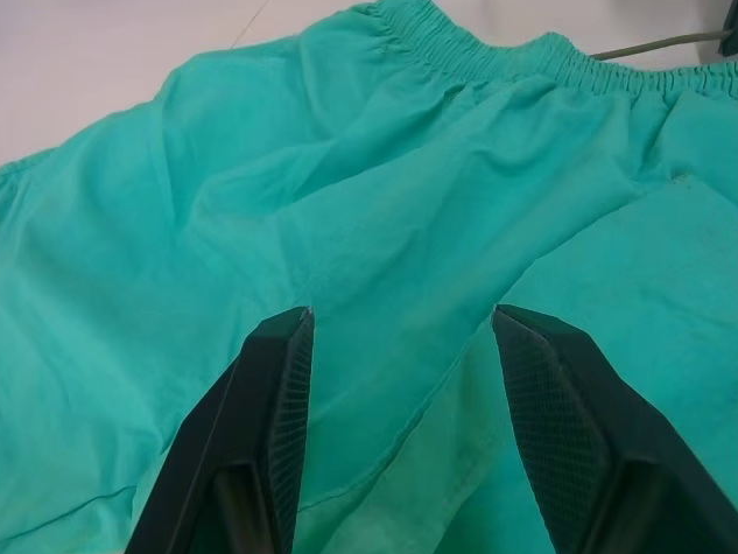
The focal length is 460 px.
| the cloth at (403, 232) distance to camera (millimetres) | 184 |
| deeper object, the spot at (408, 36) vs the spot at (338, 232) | spot at (408, 36) |
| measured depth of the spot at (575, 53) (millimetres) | 215 |
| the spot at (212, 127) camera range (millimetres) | 258 |
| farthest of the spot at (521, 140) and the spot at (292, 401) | spot at (521, 140) |
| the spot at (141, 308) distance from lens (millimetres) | 194 |
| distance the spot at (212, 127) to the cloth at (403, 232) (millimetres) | 143 |
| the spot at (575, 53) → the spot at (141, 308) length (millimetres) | 229 |
